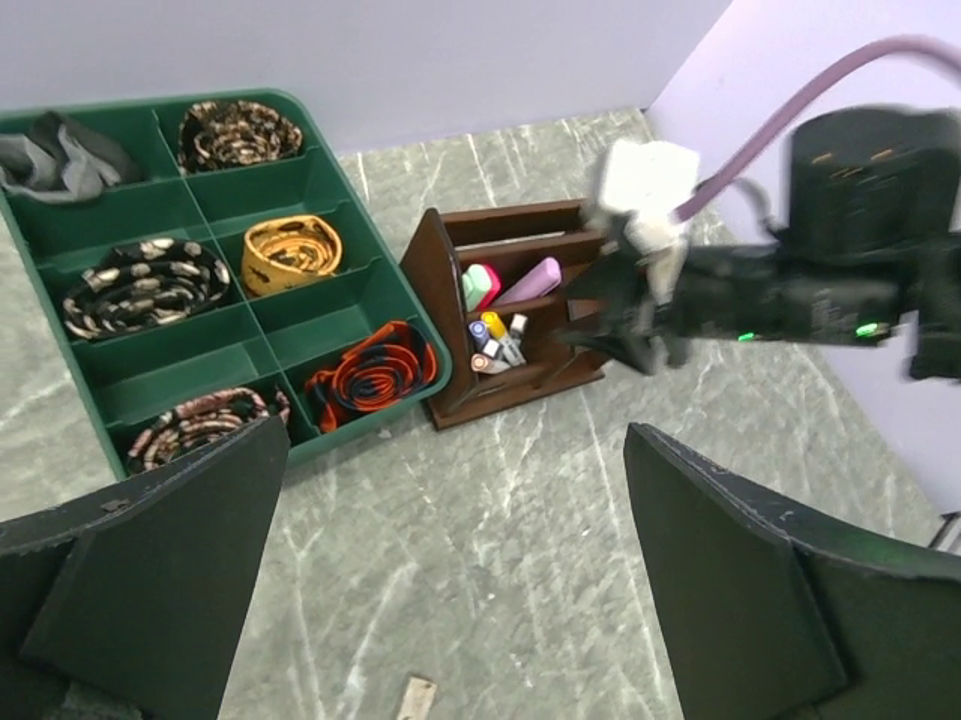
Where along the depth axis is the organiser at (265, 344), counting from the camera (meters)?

~0.424 m

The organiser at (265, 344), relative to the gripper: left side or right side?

left

